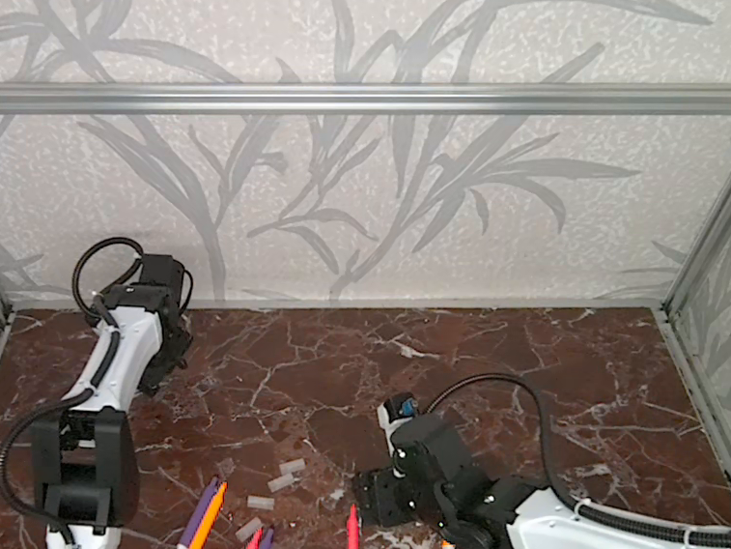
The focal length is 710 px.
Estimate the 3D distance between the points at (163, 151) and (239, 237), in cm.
19.1
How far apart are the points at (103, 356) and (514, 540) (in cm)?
46.3
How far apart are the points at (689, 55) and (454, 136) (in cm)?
32.0
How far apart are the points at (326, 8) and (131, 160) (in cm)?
36.0
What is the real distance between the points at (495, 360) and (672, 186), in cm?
37.9
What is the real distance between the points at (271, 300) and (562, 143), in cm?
53.4
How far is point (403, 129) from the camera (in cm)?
103.1
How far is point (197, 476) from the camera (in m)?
1.025
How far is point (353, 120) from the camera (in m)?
1.022
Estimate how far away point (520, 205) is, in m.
1.135
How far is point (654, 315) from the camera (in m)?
1.238
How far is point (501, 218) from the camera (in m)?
1.153
